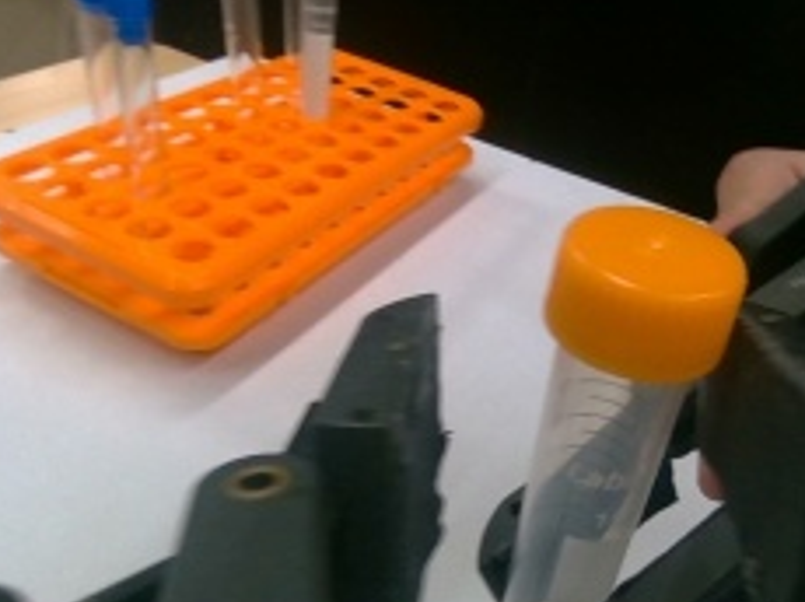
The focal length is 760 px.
1. Which side of the orange cap @ (649, 281) do I nudge, right or left, so it ends up closer to the middle of the image?
right
2. Would pulling the orange cap @ (649, 281) to the left bring it closer to the centre of the photo?
yes
